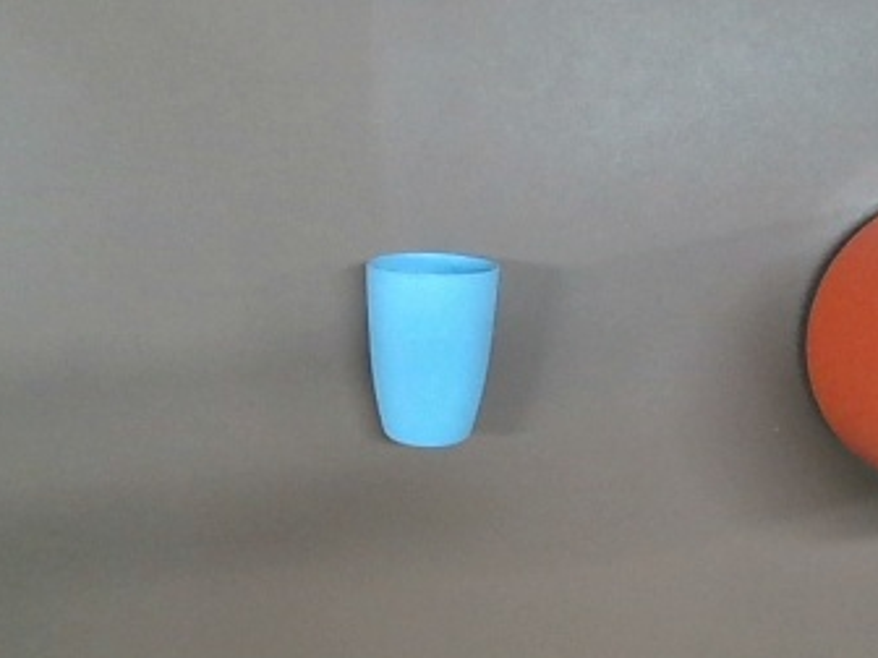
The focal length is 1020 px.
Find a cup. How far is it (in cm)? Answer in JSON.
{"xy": [429, 304], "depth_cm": 56.9}
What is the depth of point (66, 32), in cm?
61.1
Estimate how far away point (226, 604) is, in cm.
66.6
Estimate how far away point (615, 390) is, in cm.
64.3
